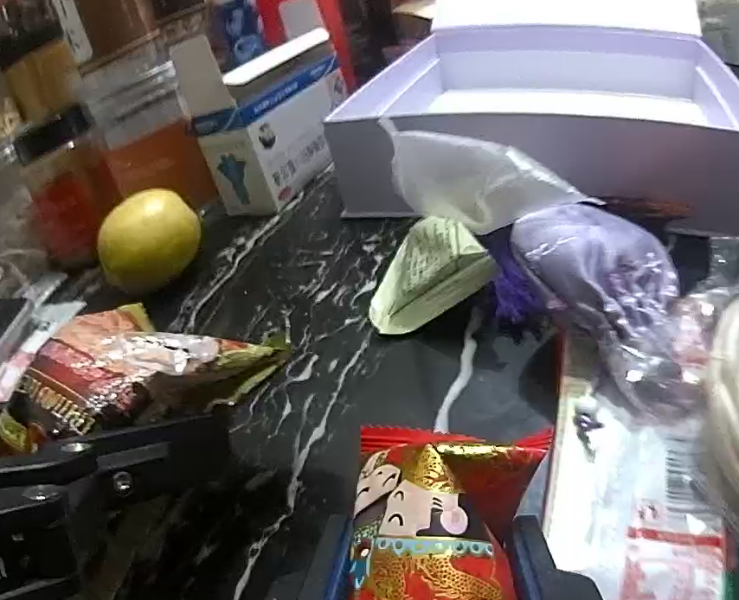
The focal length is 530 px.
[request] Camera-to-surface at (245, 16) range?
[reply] 331 mm.
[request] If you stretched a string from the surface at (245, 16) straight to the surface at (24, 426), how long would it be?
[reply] 310 mm.
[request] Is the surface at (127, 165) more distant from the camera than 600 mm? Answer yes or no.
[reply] No.
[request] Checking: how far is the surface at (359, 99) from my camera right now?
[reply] 301 mm.
